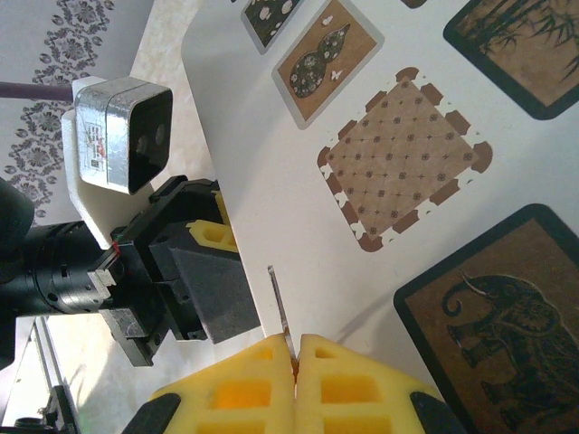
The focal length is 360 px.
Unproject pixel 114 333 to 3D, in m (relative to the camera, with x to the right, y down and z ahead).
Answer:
(-0.082, 0.053, 0.166)

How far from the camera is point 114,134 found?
138 millimetres

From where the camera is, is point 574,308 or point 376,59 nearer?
point 574,308

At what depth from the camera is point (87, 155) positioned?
0.144 m

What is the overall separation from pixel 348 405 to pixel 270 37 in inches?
5.44

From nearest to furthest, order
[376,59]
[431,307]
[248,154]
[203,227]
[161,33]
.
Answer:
[431,307] → [376,59] → [248,154] → [203,227] → [161,33]

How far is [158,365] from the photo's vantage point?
12.42 inches

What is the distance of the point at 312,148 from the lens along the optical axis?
11.8 centimetres

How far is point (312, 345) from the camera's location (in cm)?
8.4

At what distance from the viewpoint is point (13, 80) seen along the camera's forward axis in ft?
1.705

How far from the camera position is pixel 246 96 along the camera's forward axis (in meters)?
0.151

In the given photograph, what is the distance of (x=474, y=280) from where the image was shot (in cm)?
7.5

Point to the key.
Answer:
(280, 303)

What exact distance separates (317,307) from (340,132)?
5.4cm

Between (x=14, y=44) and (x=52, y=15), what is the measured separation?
70 mm

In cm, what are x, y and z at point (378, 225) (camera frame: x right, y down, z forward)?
(2.3, 0.1, 9.4)

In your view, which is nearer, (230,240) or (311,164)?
(311,164)

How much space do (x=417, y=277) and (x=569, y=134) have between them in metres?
0.042
